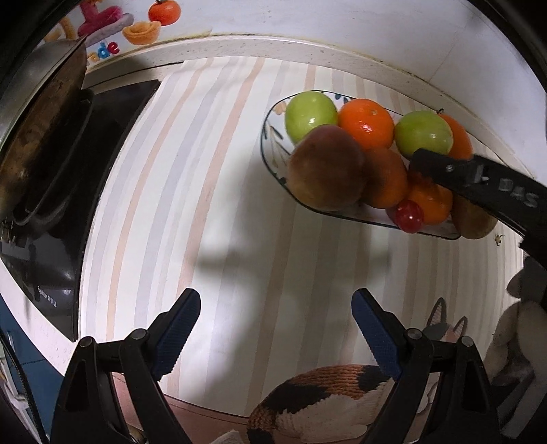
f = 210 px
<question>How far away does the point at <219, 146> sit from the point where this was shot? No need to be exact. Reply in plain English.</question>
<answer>Somewhere near 21 centimeters.</answer>
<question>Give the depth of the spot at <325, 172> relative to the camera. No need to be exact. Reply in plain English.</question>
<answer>Estimated at 12 centimeters.</answer>
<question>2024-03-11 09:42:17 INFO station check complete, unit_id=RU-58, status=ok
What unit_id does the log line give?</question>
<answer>The log line gives the unit_id as RU-58.</answer>
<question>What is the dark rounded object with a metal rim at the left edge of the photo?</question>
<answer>It looks like a dark pan or pot, only partly in view.</answer>
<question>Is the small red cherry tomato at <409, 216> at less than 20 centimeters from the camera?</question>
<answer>yes</answer>
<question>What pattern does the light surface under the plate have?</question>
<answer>Thin stripes in soft pinkish and grey tones</answer>
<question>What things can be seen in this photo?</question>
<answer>Fruit, a plate, a striped surface, a dark pan, black gripper parts</answer>
